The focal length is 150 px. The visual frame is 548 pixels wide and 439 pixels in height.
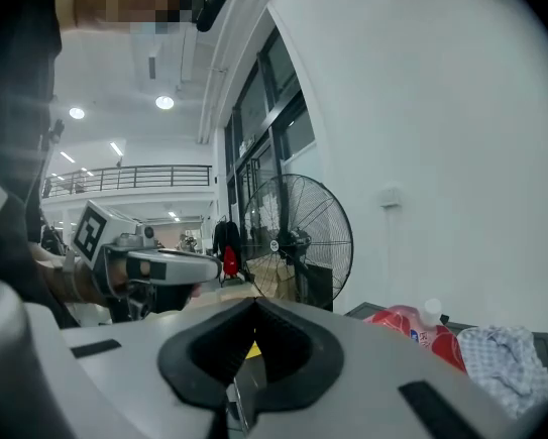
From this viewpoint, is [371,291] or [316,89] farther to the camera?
[316,89]

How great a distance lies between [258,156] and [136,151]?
14.946 ft

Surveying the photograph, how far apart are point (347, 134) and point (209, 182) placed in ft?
15.681

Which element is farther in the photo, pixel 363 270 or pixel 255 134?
pixel 255 134

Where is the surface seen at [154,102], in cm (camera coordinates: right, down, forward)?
(-319.0, -332.3, 287.1)

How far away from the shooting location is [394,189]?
624mm

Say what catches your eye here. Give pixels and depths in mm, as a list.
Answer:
- large floor fan (298, 239): 849 mm

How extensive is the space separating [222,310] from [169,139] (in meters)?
6.195

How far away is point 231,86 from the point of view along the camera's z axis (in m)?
2.895

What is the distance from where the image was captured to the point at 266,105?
207.4 cm

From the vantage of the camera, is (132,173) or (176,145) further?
(176,145)

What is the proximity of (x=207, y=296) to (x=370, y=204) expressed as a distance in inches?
118.26

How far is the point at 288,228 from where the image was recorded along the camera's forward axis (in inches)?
33.68

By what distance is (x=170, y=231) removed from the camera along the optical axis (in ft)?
13.682

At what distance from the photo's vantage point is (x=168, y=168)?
424.1 centimetres

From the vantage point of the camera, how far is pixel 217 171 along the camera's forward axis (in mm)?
4174

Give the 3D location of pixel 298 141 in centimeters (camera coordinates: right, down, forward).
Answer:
(31.5, -97.3, 180.5)

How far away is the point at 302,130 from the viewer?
1725 mm
